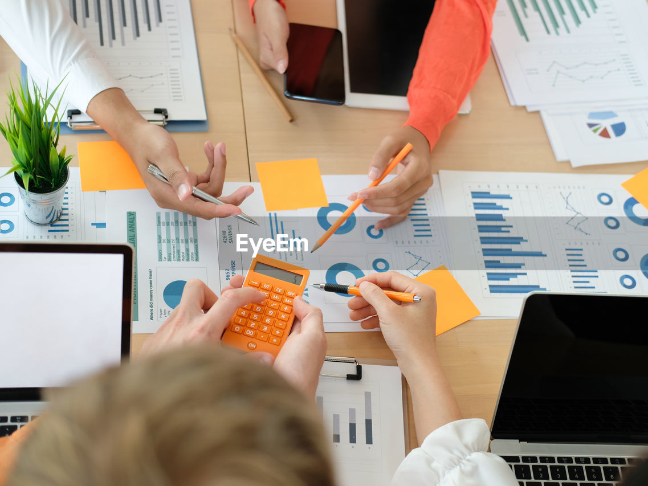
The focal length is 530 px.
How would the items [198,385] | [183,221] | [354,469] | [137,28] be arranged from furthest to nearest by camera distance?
1. [137,28]
2. [183,221]
3. [354,469]
4. [198,385]

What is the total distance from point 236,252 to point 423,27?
0.67 m

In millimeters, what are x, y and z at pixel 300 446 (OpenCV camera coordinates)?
(-14, 123, 318)

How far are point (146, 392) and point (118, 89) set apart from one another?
0.76 meters

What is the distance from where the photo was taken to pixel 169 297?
0.80 meters

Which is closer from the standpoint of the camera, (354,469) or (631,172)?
(354,469)

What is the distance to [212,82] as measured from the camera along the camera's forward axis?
1.01 m

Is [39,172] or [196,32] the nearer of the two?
[39,172]

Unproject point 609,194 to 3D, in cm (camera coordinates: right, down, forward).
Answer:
(56, -10, 104)

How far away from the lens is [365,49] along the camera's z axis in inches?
42.8

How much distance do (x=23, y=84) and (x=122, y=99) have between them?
18 centimetres

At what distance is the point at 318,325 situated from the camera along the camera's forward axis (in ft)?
2.33

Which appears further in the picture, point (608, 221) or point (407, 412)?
point (608, 221)

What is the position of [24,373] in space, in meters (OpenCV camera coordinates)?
(-0.35, 0.15, 0.61)

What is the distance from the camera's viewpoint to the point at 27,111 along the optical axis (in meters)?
0.70

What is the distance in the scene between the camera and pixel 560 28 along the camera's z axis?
1.22 meters

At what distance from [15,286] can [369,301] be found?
1.48 feet

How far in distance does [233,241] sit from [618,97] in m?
0.88

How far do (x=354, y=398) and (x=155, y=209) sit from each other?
0.44m

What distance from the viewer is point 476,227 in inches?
38.1

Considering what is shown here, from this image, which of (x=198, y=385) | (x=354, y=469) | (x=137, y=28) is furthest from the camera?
(x=137, y=28)

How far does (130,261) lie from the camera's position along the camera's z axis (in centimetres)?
60

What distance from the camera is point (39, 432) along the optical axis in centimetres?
30
